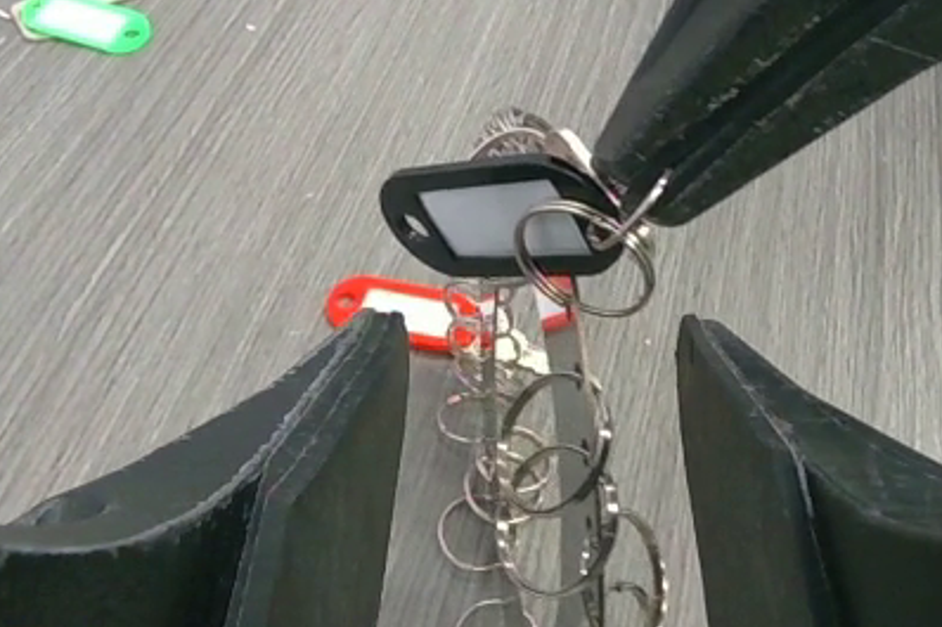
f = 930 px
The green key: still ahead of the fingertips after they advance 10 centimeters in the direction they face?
yes
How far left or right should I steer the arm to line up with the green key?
18.7 centimeters to the left
